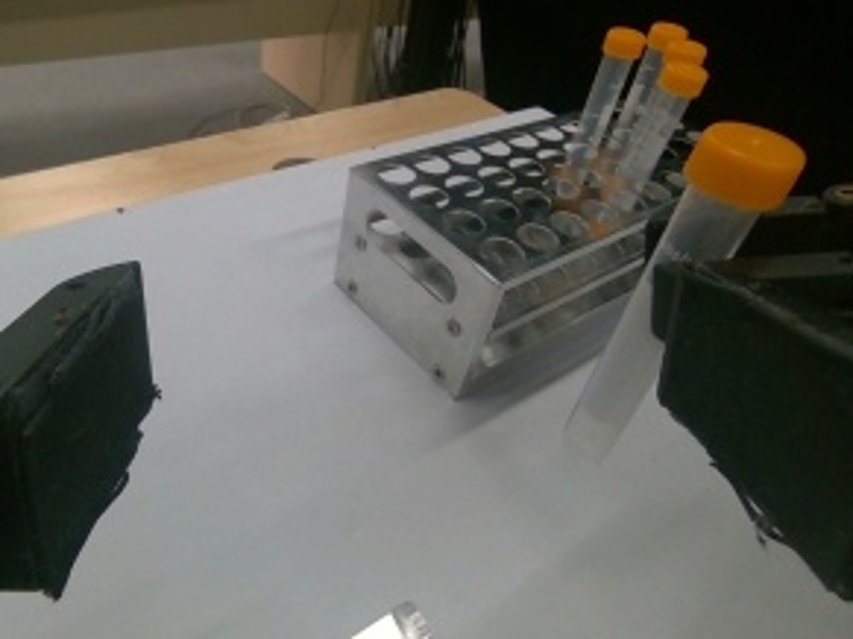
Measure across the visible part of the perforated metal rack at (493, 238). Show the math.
Physical size ≈ 15.0 cm
Edge pixels: (351, 294), (644, 222)
Apparent size = √((644 − 351)² + (294 − 222)²) = 302 px
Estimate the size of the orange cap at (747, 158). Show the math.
Physical size ≈ 1.9 cm
Edge pixels: (725, 203), (762, 130)
Apparent size = √((762 − 725)² + (203 − 130)²) = 82 px
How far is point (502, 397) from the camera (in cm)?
30.8
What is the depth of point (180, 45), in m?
1.55
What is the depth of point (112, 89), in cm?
215.7
